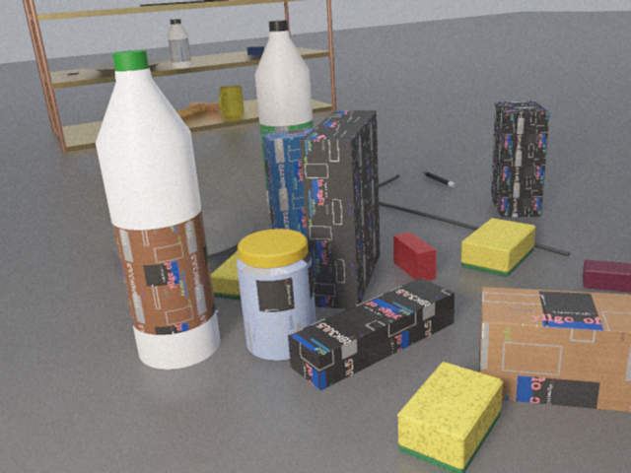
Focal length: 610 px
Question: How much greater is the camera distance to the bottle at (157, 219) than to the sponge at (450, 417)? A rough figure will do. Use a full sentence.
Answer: The difference in camera distance, the bottle at (157, 219) minus the sponge at (450, 417), is 9 centimetres.

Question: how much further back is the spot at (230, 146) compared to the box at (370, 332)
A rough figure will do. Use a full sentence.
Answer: From the camera, the spot at (230, 146) is more distant than the box at (370, 332) by 94 centimetres.

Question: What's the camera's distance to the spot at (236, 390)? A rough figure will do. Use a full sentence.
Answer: The spot at (236, 390) appears at a camera distance of 59 centimetres.

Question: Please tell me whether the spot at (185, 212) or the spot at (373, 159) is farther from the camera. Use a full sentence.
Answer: From the camera's viewpoint, the farther of the spot at (185, 212) and the spot at (373, 159) is the spot at (373, 159).

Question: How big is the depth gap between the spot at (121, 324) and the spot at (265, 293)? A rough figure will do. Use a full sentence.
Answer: Compared with the spot at (265, 293), the spot at (121, 324) is farther from the lens by 13 centimetres.

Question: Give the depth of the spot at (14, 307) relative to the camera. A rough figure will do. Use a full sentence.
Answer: The spot at (14, 307) has a depth from the camera of 78 centimetres.

